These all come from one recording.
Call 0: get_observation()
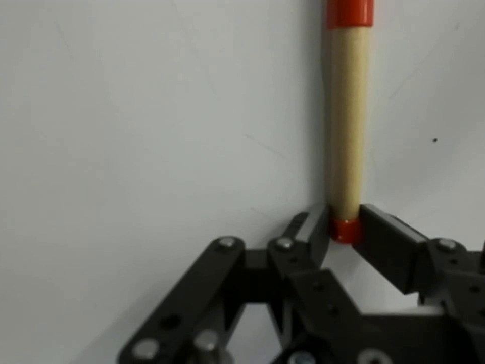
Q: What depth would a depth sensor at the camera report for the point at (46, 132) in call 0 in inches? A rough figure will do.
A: Roughly 6 in from the viewpoint.
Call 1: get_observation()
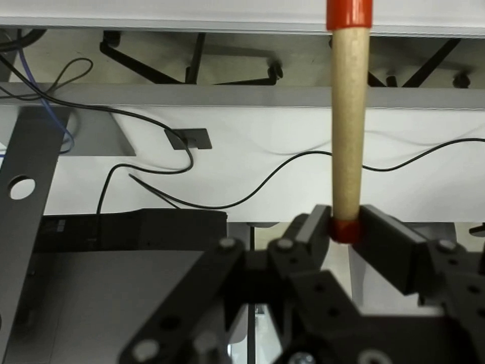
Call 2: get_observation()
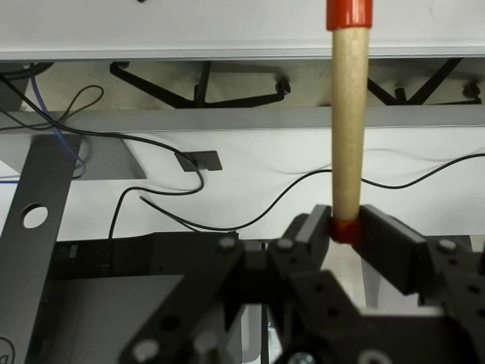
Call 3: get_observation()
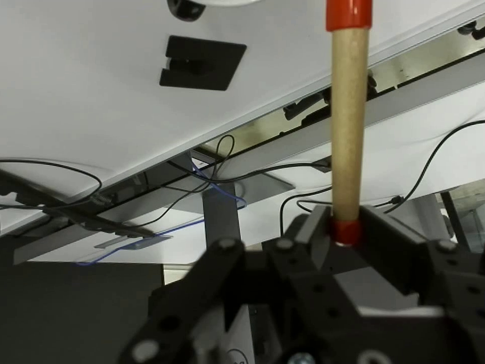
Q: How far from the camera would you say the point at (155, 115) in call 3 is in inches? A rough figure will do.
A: 19 in, roughly.
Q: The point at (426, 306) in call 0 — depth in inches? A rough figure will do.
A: I'd estimate 4 in.
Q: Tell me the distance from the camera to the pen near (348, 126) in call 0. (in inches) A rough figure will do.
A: Estimated at 6 in.
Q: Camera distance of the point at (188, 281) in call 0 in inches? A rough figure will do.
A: Maybe 4 in.
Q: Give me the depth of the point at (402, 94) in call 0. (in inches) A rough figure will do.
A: It's 6 in away.
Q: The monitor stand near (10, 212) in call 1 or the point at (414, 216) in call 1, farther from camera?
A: The point at (414, 216) in call 1 is the farther one.
